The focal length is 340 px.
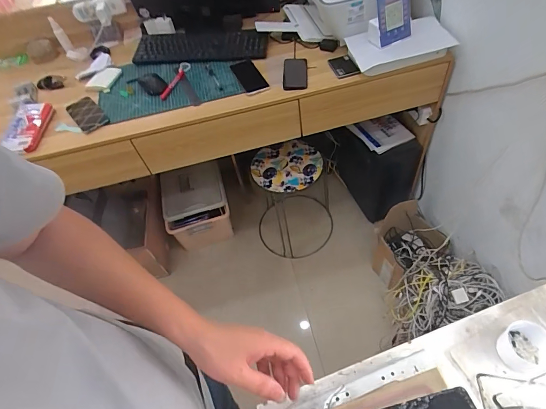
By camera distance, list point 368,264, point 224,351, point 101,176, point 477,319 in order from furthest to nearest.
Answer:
point 368,264 > point 101,176 > point 477,319 > point 224,351

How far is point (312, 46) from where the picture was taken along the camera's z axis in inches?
41.94

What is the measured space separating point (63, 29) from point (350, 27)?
0.96m

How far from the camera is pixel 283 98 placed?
0.95 metres

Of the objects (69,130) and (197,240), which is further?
(197,240)

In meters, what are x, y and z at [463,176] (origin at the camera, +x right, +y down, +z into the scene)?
(0.629, -0.091, 1.077)

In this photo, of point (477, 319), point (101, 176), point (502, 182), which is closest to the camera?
point (477, 319)

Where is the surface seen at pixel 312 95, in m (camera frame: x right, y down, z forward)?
(0.112, -0.308, 0.955)

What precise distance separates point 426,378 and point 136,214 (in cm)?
146.8

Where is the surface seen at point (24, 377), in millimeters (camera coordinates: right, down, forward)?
(-152, 107, 221)

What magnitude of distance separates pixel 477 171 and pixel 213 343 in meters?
0.98

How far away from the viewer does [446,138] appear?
1088 mm

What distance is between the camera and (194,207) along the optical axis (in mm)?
1518

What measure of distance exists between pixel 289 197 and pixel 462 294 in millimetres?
882

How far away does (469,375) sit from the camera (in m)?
0.51

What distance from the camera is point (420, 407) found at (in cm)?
34.8

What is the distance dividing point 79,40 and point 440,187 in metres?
1.38

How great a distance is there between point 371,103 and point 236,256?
0.93m

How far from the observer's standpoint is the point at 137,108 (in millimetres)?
1052

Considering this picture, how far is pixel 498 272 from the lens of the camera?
3.382 ft

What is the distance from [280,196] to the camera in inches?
64.95

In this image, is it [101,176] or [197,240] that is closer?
[101,176]

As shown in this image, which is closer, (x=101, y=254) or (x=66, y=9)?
(x=101, y=254)
